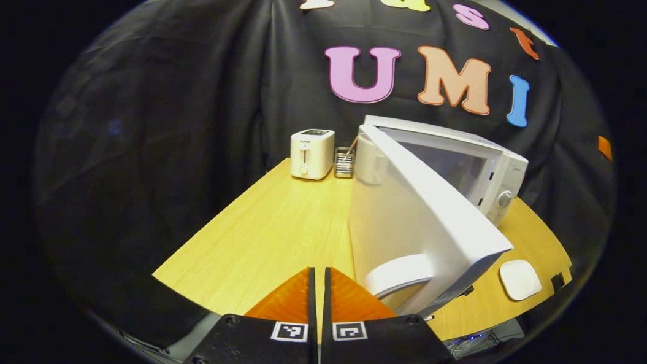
What distance is pixel (459,75) from the camera at? A rough figure will do. Say it as you would aloud.

five hundred fourteen millimetres

Looking at this photo, what's the depth of pixel (226,122)? A rough figure will do. Say it as you would aloud.

six hundred forty-nine millimetres

Under 1100 millimetres from the camera, pixel (275,200)?

yes

Work out how far pixel (275,200) is from pixel (229,323). A rough figure will do. Say it as you would aloud.

four hundred seventy-two millimetres

Would you say pixel (216,229) is behind pixel (351,320), depth-wise, from the camera's view?

yes

From the camera, how far is pixel (409,263)? A rough figure will do. Say it as you would aloud.

one hundred two millimetres

